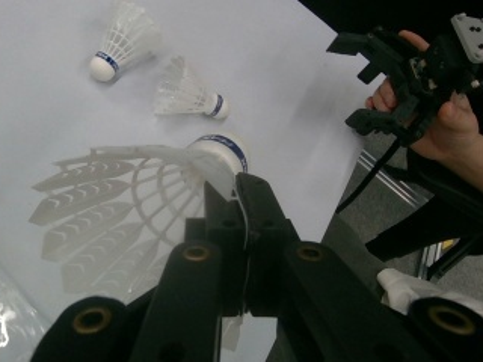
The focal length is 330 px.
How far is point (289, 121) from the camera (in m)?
0.422
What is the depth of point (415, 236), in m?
0.596
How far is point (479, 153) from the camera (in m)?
0.397
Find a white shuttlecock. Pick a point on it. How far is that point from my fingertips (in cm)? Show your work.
Where the fingertips would meet: pixel (229, 202), depth ~ 11.4 cm
White shuttlecock: pixel (133, 33), depth ~ 33.1 cm
Forward = object depth - fingertip depth = 33.1 - 11.4 = 21.7 cm
Right of the fingertips ~ -7.8 cm
Down from the fingertips ~ -15.7 cm
Distance = sqrt(forward**2 + right**2 + down**2) = sqrt(21.7**2 + (-7.8)**2 + (-15.7)**2) = 27.9 cm
